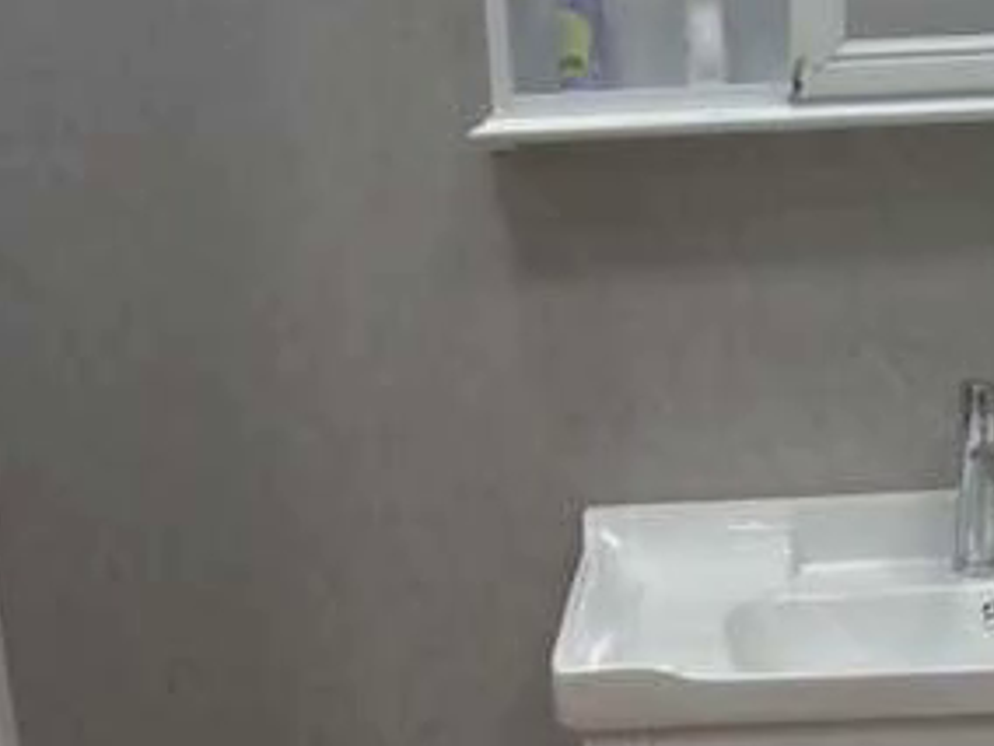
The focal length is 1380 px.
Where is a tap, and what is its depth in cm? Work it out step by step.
Pixel: (988, 471)
Edge pixels: (984, 577), (993, 384)
Size in pixels = sqrt((993 - 984)**2 + (577 - 384)**2) = 193 px
Physical size ~ 19.0 cm
Depth = focal length * physical size / size in pixels = 1380 * 19.0 / 193 = 135.9 cm
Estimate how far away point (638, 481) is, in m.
1.41
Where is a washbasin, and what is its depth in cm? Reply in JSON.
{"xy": [803, 611], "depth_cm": 131.4}
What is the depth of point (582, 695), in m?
0.98
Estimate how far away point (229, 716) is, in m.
1.47
